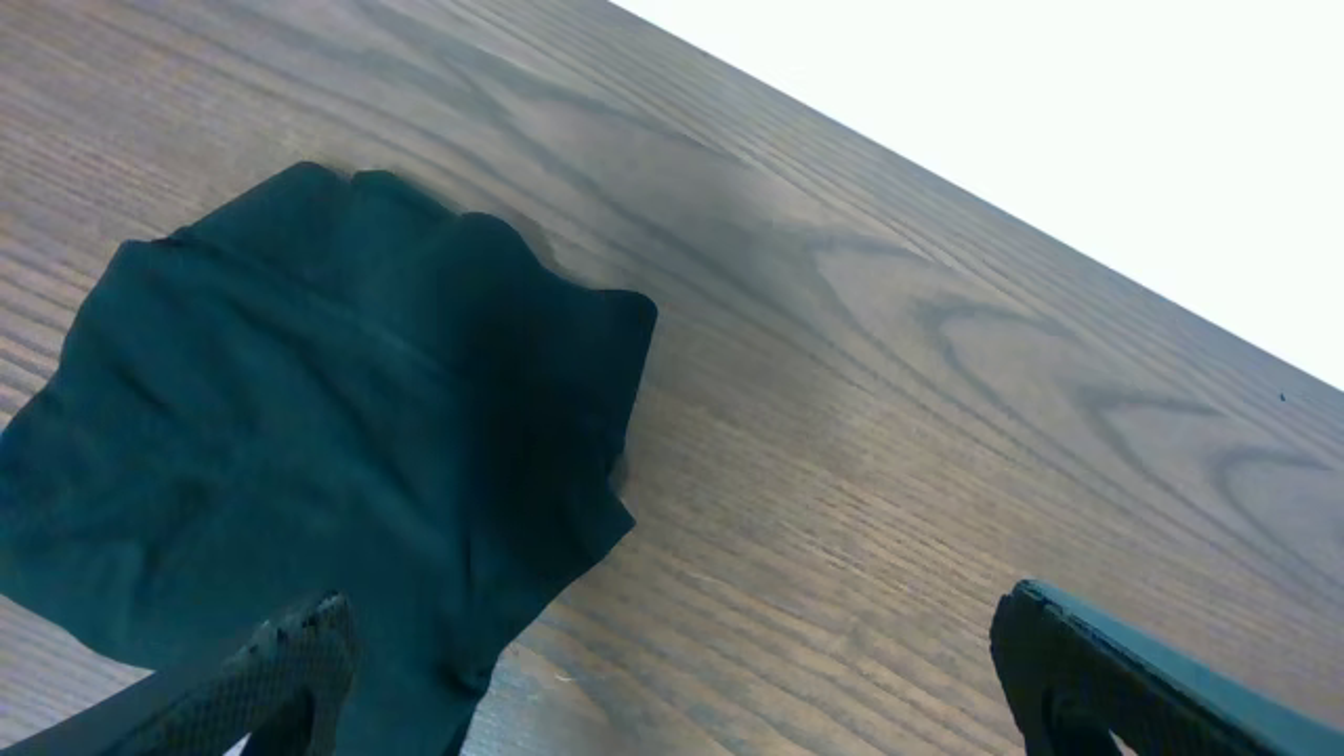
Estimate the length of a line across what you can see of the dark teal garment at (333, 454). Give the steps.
Real span ≈ 19.7 cm
Edge pixels: (76, 318), (571, 580)
Apparent span = √((571 - 76)² + (580 - 318)²) = 560 px
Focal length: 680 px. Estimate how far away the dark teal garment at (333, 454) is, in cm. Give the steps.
Distance from the camera = focal length × real span / apparent span = 680 × 19.7 / 560 = 23.9 cm
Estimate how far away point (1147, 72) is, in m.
0.32
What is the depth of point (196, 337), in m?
0.24
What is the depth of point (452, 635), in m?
0.24
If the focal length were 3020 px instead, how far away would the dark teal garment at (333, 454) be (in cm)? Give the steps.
Distance from the camera = focal length × real span / apparent span = 3020 × 19.7 / 560 = 106.2 cm
